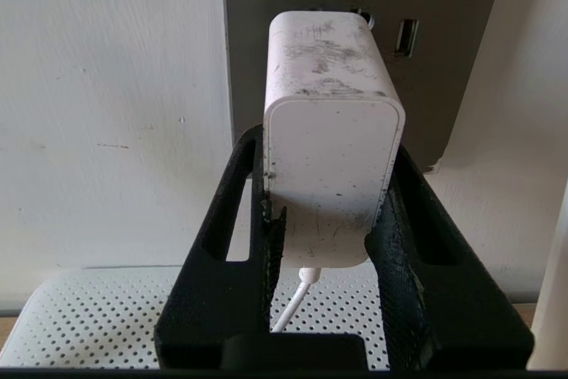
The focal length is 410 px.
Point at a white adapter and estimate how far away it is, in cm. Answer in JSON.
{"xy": [333, 121], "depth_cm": 8.6}
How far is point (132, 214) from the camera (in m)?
0.194
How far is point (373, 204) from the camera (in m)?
0.101
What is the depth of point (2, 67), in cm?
14.9
